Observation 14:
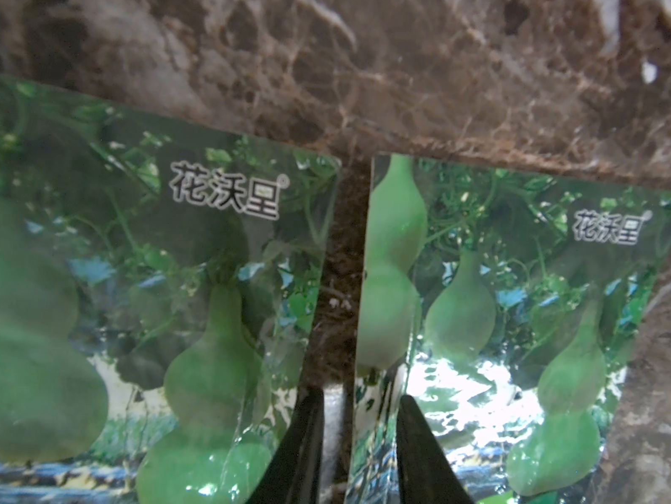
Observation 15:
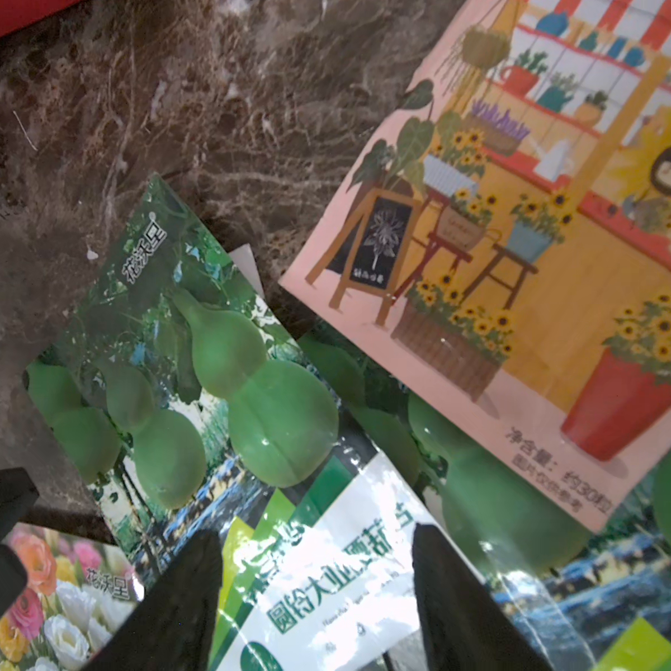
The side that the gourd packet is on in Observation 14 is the right.
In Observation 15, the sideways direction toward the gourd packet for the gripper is left.
